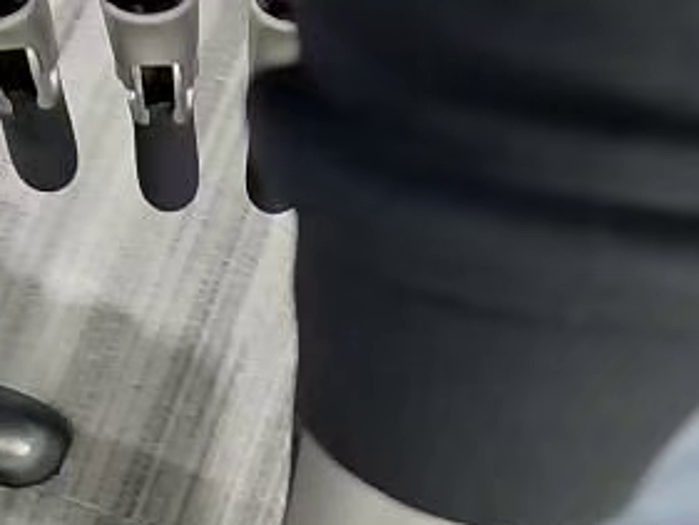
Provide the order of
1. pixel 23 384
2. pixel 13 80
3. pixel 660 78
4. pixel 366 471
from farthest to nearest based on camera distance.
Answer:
pixel 23 384 > pixel 13 80 > pixel 366 471 > pixel 660 78

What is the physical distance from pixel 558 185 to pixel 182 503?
0.534 metres

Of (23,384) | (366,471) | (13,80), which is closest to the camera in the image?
(366,471)

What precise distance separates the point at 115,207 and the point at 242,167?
4.46 inches

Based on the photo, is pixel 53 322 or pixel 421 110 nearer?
pixel 421 110

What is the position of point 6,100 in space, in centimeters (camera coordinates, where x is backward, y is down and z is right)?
(-15.6, -3.4, -7.2)

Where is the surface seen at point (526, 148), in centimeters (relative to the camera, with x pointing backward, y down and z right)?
(-6.1, -0.8, 1.3)

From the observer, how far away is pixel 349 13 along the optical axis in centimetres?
6.3

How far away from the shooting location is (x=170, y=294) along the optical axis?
0.584 meters

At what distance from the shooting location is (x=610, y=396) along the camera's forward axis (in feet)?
0.228

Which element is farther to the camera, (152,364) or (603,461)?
(152,364)

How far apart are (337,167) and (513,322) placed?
2.0 cm

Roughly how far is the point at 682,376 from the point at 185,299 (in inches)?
21.34

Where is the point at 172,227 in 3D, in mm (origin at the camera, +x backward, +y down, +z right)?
(-601, -28, -142)

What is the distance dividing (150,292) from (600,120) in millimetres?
548

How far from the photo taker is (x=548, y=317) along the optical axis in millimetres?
65

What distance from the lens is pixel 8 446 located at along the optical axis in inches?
19.13

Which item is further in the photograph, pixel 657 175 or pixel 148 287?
pixel 148 287

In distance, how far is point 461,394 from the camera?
0.070m

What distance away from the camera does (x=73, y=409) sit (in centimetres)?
52.7

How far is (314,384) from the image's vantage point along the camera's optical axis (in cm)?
8.0

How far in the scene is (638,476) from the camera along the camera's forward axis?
78 mm
